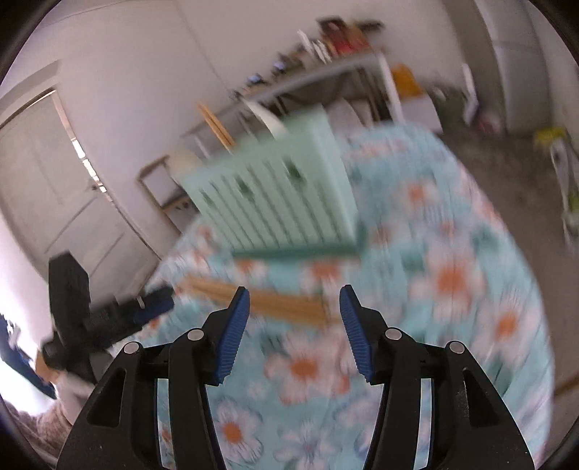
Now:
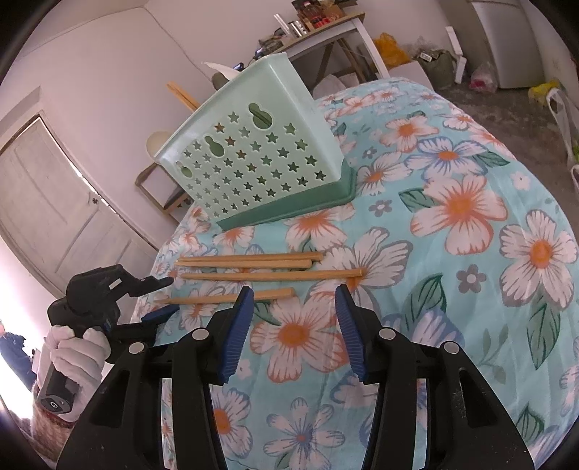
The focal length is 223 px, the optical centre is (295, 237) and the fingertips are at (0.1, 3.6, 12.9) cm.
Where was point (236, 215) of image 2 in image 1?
[250, 247]
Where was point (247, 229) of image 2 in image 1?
[259, 262]
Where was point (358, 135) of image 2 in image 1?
[371, 188]
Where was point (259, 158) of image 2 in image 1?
[282, 203]
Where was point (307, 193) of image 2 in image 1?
[319, 240]
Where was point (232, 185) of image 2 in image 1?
[251, 221]
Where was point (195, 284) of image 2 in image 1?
[204, 307]
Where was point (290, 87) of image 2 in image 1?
[328, 153]
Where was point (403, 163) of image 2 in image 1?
[408, 225]
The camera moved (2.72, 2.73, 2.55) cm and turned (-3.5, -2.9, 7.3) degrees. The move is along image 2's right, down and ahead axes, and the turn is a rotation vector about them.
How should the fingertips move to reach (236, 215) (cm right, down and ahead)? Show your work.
In image 1: (250, 247)
Lens distortion: small
With the camera's turn undone = (250, 247) rotated by (3.5, 2.9, -7.3) degrees = (262, 238)
Parallax in x = 262 - 236 = 26 px
Pixels from centre = 262 - 295 = -33 px
Depth = (focal length * move right - pixels from centre * move ahead) / parallax = (223 * 2.72 - (-33) * 2.55) / 26 = (606.56 - (-84.15)) / 26 = 690.71 / 26 = 26.6 cm
Right of the camera: about -7.2 cm
Down from the camera: about -2.8 cm
Offset = (right, down, depth) - fingertips = (-7.2, -2.8, 26.6) - (0.1, 3.6, 12.9) = (-7.3, -6.4, 13.7) cm
Is that point where the fingertips would close? no
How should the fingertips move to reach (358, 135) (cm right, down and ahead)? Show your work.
In image 1: (371, 188)
Lens distortion: too large to triangulate
Depth: about 24.8 cm
Right of the camera: about 7.9 cm
Down from the camera: about -12.7 cm
Offset = (right, down, depth) - fingertips = (7.9, -12.7, 24.8) - (0.1, 3.6, 12.9) = (7.8, -16.3, 11.9) cm
Is that point where the fingertips would close? no
